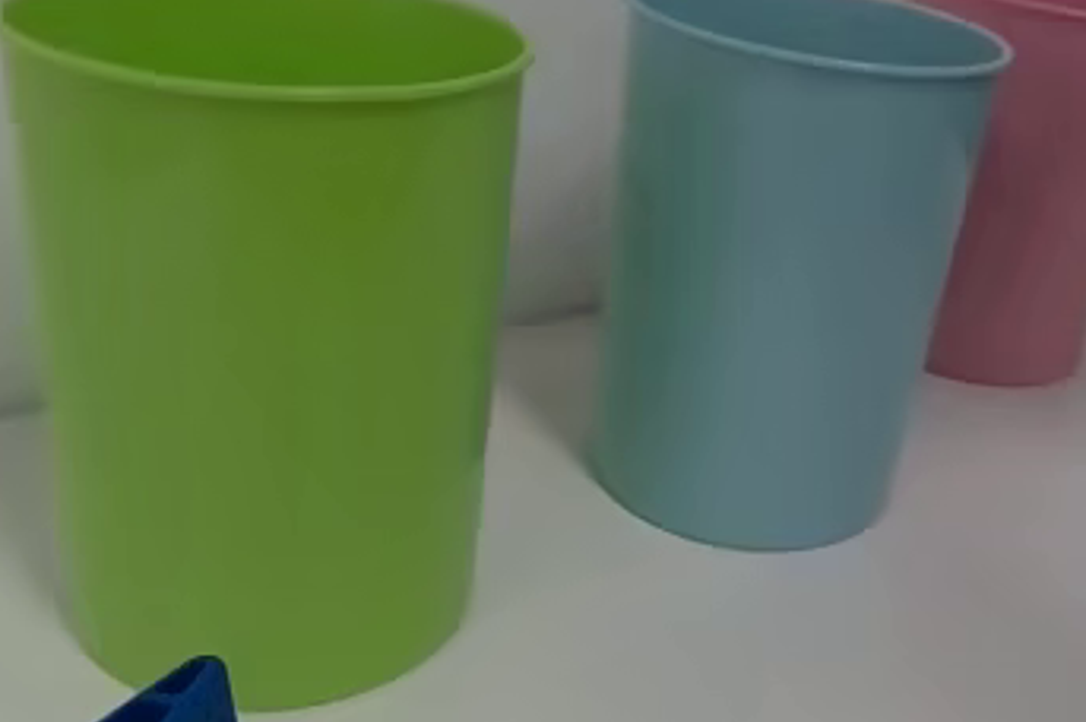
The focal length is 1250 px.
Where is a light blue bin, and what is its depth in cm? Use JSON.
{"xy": [783, 232], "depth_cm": 45.6}
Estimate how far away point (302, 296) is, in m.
0.347
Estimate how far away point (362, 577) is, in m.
0.402
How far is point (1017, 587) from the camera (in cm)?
52.4
